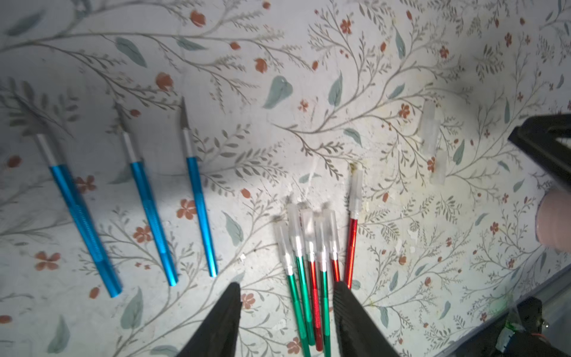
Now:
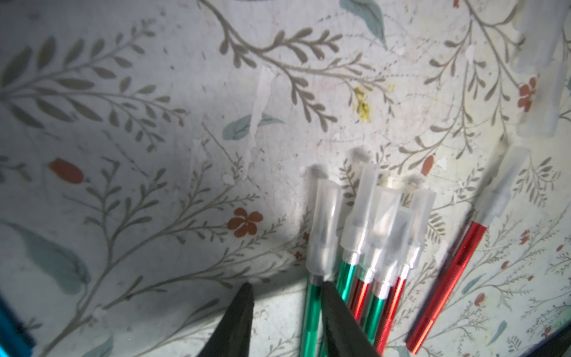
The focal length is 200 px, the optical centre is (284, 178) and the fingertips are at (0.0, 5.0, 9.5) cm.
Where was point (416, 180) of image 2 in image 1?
[380, 204]
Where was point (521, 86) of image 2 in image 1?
[427, 160]
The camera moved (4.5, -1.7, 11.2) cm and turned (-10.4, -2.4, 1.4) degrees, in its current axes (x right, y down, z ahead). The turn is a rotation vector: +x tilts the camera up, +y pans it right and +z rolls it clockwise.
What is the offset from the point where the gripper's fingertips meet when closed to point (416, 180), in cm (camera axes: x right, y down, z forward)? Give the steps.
Same point in image 1: (380, 204)
Lens distortion: small
Corrected for the turn = (380, 204) rotated by (10.4, 2.4, -1.4) degrees = (390, 165)
Shift in x = 390 - 416 = -26 px
Pixels from centre = 390 - 284 = 106 px
Depth = (focal length * move right - pixels from centre * move ahead) / shift = (200 * 4.5 - 106 * 11.2) / (-26) = (900 - 1187.2) / (-26) = -287.2 / (-26) = 11.0 cm
Right of the camera = (x - centre x) * depth / focal length = (416 - 284) * 11.0 / 200 = 7.3 cm
Down from the camera = (y - centre y) * depth / focal length = (180 - 178) * 11.0 / 200 = 0.1 cm
Offset = (right, down, depth) - fingertips = (7.3, 0.1, 11.0) - (0.0, 5.0, 9.5) = (7.3, -4.9, 1.5) cm
Would closing now pinch that exact spot? no
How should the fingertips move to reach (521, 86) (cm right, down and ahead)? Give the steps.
Same point in image 1: (427, 160)
Lens distortion: small
Corrected for the turn = (427, 160) rotated by (10.4, 2.4, -1.4) degrees = (445, 117)
Shift in x = 445 - 521 = -76 px
Pixels from centre = 445 - 284 = 161 px
Depth = (focal length * move right - pixels from centre * move ahead) / shift = (200 * 4.5 - 161 * 11.2) / (-76) = (900 - 1803.2) / (-76) = -903.2 / (-76) = 11.9 cm
Right of the camera ≈ 14.1 cm
Down from the camera ≈ -5.1 cm
Offset = (right, down, depth) - fingertips = (14.1, -5.1, 11.9) - (0.0, 5.0, 9.5) = (14.1, -10.1, 2.4) cm
Would closing now pinch that exact spot? no
